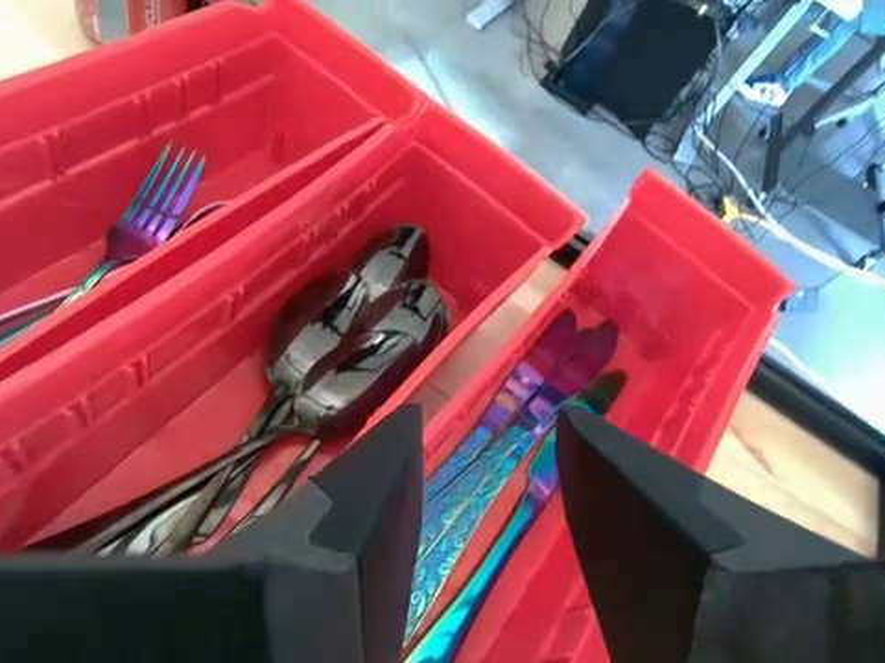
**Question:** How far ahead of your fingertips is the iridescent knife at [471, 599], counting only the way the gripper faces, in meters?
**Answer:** 0.123

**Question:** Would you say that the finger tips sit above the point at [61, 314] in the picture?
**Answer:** no

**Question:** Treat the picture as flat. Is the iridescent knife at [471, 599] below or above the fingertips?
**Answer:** below

